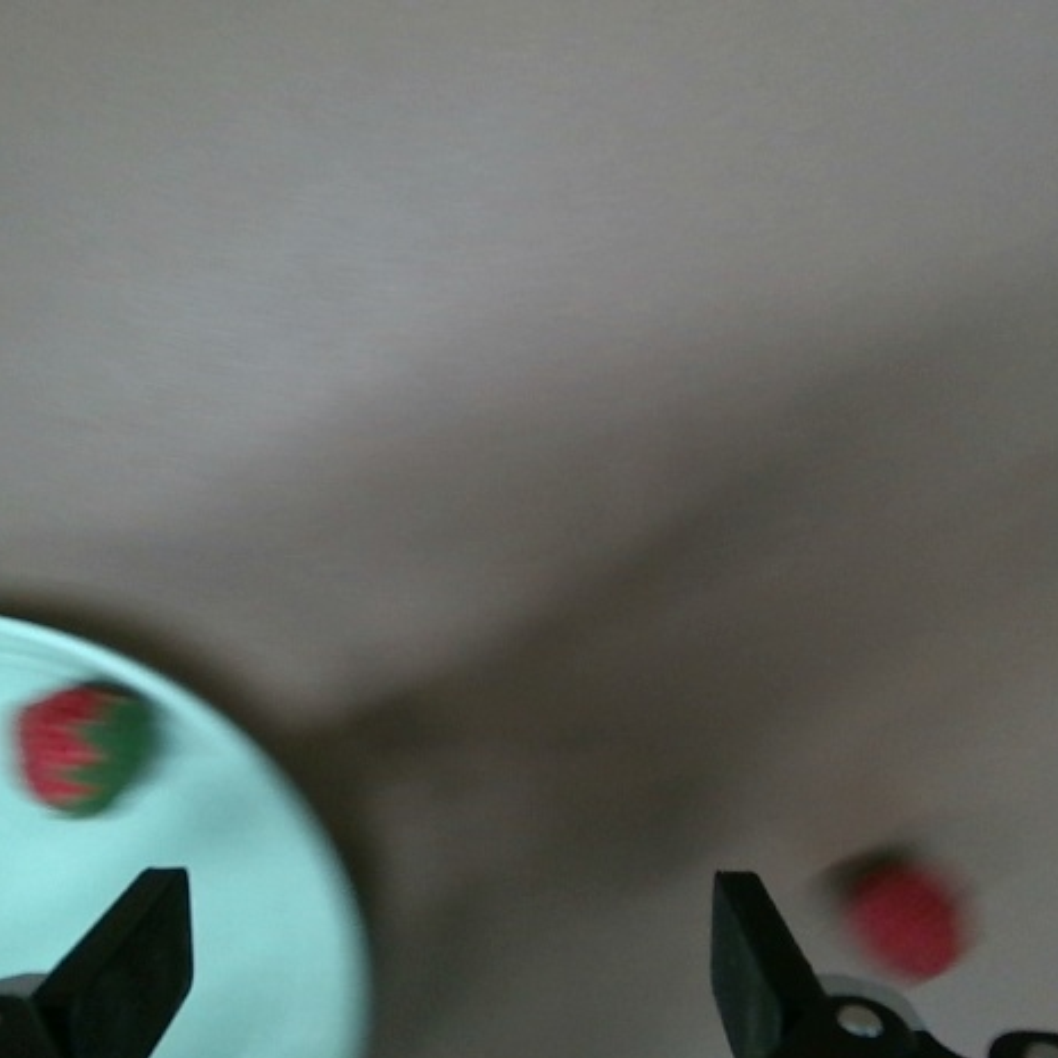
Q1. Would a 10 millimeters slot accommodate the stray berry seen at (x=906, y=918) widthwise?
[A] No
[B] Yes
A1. [A] No

